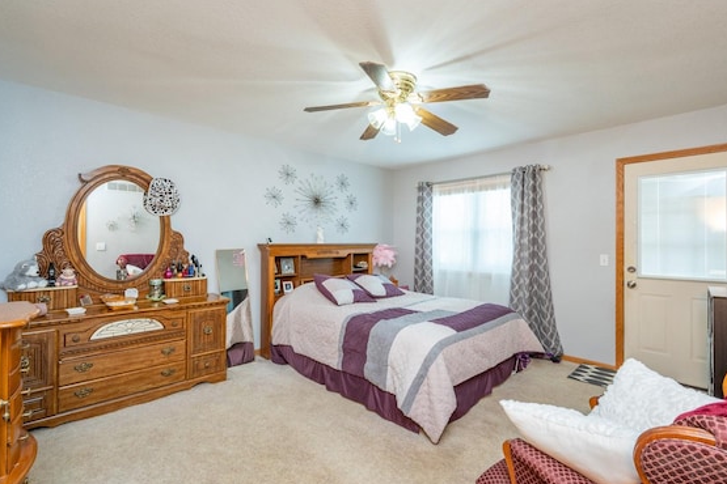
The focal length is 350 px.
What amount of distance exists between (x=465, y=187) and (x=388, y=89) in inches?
119

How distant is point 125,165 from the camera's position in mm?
3179

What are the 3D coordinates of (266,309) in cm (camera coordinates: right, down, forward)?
(-112, 78, 400)

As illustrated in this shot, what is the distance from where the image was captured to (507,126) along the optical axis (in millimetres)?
3564

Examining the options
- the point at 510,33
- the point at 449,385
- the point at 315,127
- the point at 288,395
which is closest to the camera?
the point at 510,33

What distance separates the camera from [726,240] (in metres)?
3.10

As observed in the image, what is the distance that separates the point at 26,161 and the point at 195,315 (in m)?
1.76

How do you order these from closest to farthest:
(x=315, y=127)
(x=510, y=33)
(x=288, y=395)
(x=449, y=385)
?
(x=510, y=33)
(x=449, y=385)
(x=288, y=395)
(x=315, y=127)

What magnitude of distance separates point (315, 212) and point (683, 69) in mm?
3701

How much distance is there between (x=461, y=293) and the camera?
4858mm

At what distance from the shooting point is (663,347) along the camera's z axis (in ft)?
11.1

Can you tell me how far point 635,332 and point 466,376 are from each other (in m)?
2.15

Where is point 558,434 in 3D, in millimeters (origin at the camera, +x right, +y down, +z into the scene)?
(568, 564, 1027)

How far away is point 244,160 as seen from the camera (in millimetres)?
3978

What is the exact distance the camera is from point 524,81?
2587 mm

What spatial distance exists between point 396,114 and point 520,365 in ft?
9.11

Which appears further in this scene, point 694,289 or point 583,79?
point 694,289

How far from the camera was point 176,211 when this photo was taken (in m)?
3.46

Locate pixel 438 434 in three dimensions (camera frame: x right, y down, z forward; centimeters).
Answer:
(48, 124, 225)

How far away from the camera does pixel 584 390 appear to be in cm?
313

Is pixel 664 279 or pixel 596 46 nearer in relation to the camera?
pixel 596 46

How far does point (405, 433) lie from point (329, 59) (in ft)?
8.41

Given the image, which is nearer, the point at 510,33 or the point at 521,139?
the point at 510,33
